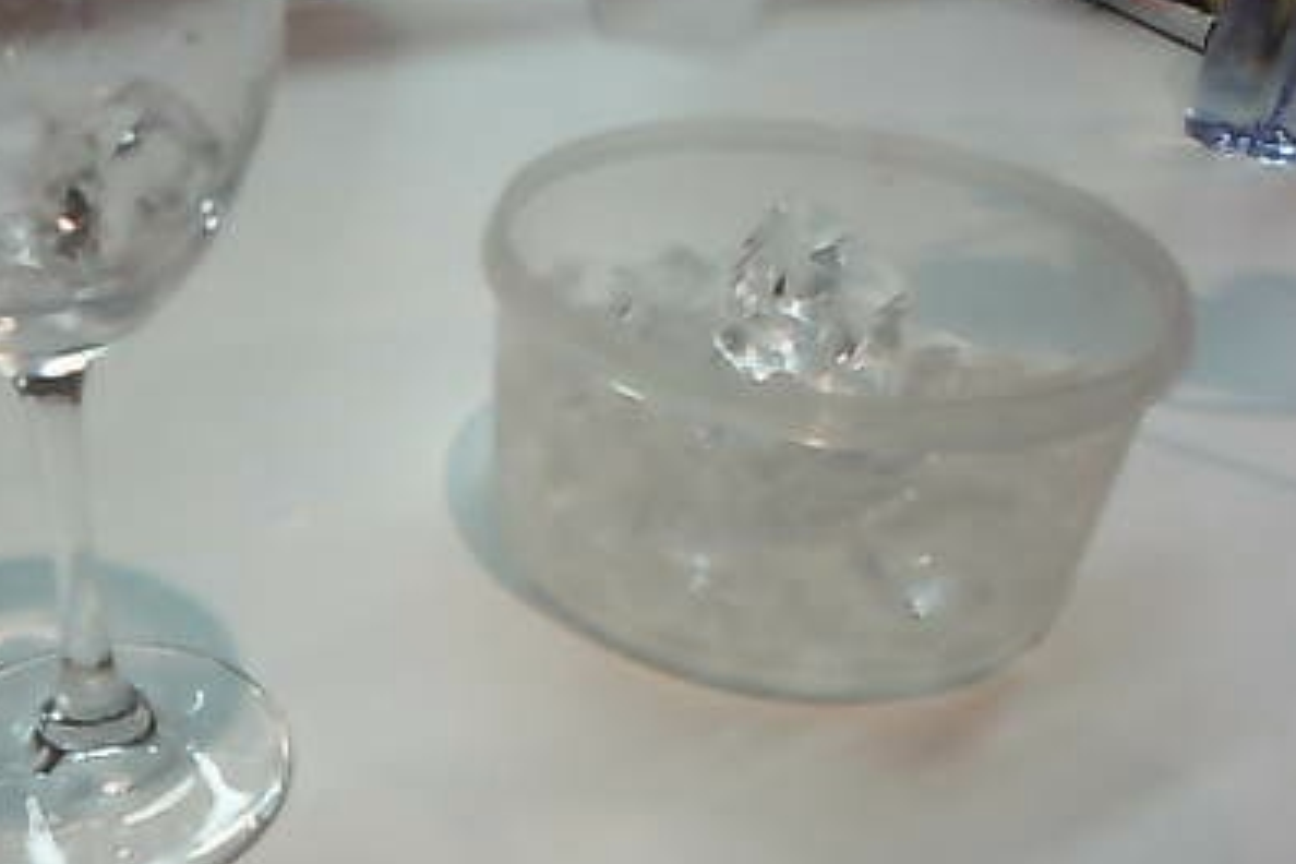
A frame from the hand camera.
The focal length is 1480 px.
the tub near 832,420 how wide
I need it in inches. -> About 5.5 inches.
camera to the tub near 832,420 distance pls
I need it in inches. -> About 11.0 inches.
